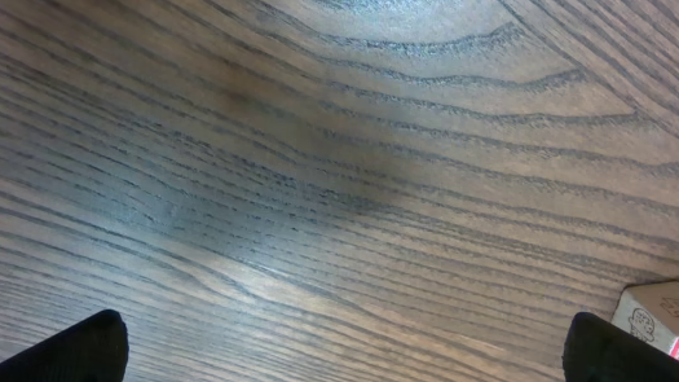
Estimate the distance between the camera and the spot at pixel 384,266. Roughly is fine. Somewhere near 174 millimeters.
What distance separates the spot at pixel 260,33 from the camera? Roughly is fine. About 126 millimeters.
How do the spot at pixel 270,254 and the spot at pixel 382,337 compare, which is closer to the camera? Should be the spot at pixel 270,254.
